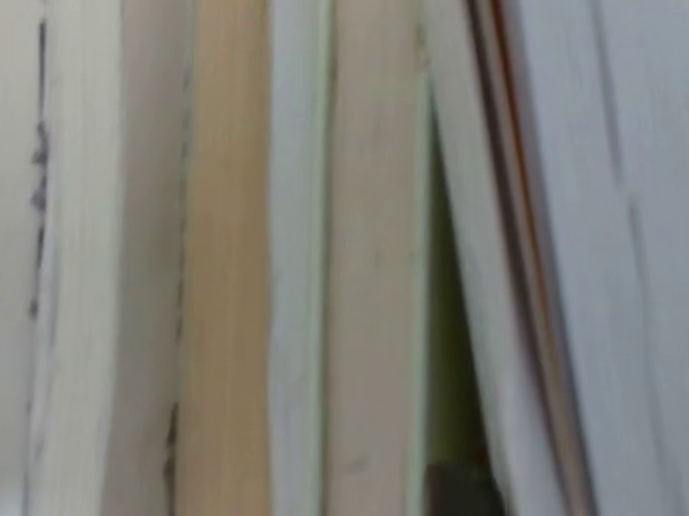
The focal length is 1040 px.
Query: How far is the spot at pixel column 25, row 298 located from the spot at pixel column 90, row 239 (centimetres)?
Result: ~1.7 cm
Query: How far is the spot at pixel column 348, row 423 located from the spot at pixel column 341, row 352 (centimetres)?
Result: ~1.3 cm
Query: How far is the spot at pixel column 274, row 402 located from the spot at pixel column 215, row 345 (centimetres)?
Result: ~1.9 cm
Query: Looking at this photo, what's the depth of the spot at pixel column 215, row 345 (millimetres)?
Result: ~222 mm
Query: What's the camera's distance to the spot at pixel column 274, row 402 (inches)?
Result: ~8.4 in
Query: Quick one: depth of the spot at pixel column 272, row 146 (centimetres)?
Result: ~21.5 cm
